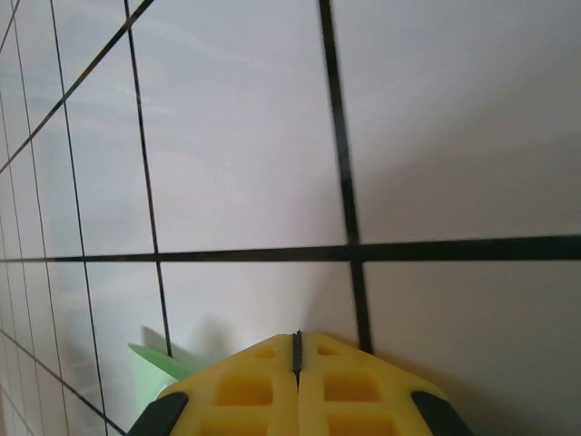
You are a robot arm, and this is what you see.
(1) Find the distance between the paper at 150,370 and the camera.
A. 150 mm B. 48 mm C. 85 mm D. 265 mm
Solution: A.
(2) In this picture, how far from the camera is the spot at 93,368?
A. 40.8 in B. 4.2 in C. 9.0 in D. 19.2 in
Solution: C.
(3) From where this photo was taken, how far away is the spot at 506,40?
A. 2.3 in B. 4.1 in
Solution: A.
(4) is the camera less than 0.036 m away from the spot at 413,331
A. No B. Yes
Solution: A.
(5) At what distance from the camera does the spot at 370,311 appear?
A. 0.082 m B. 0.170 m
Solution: A.
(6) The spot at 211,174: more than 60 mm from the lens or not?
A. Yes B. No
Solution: A.
